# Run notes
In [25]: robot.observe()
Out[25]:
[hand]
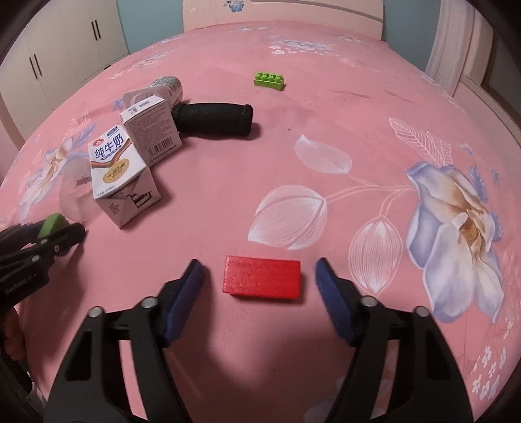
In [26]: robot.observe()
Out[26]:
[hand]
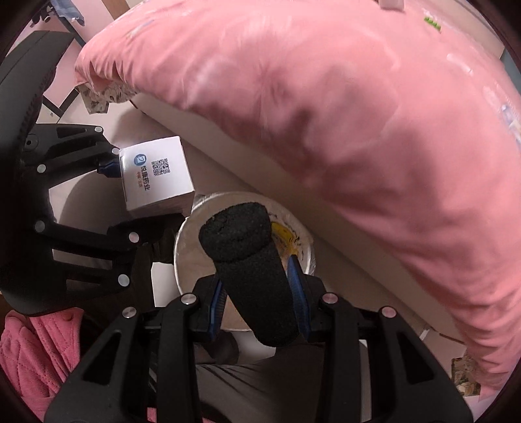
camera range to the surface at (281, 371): 203 mm
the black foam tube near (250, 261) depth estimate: 78 mm
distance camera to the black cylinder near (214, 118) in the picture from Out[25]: 176 mm
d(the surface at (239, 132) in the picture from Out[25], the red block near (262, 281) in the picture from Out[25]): 143 mm
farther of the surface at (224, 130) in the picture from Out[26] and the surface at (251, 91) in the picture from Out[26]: The surface at (224, 130) in the picture from Out[26]
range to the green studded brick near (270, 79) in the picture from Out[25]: 249 mm
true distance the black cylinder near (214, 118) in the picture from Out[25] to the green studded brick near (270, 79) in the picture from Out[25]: 143 mm
